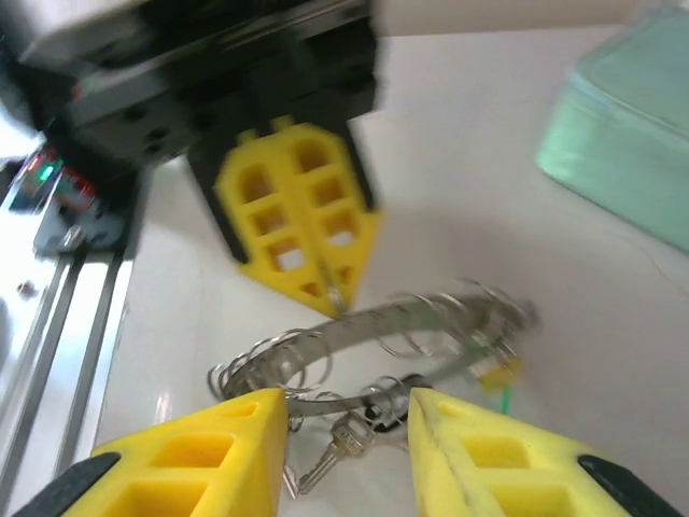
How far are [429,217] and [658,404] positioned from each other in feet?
0.672

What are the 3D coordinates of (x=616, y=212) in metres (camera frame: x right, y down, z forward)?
(0.237, -0.040, 0.362)

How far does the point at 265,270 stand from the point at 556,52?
0.601 m

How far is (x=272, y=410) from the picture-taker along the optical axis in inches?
3.15

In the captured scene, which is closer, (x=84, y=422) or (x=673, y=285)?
(x=84, y=422)

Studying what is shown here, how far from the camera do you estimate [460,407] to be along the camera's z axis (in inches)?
3.18

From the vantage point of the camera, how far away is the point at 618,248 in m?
0.345

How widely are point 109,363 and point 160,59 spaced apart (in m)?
0.226

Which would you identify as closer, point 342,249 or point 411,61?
point 342,249

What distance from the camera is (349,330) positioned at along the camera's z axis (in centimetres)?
14.3

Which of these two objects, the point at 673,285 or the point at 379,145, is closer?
the point at 673,285

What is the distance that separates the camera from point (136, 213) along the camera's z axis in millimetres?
363

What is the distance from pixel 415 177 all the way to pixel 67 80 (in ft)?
0.931

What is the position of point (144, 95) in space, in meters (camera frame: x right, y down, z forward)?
(-0.056, -0.046, 0.119)

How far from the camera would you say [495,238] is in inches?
13.76

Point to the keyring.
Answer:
[431, 312]

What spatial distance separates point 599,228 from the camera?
358 millimetres

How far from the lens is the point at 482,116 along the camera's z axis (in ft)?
1.517
